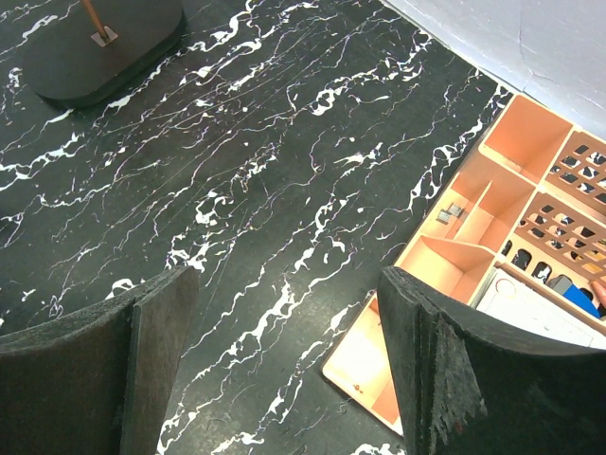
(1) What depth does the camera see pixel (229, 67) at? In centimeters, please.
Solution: 47.7 cm
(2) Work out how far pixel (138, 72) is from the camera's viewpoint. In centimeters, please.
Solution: 47.3 cm
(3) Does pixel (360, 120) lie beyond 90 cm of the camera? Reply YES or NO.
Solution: NO
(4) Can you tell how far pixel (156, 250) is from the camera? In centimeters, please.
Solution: 39.9 cm
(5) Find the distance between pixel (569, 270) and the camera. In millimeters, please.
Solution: 392 mm
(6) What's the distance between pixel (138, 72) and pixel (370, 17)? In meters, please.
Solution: 0.319 m
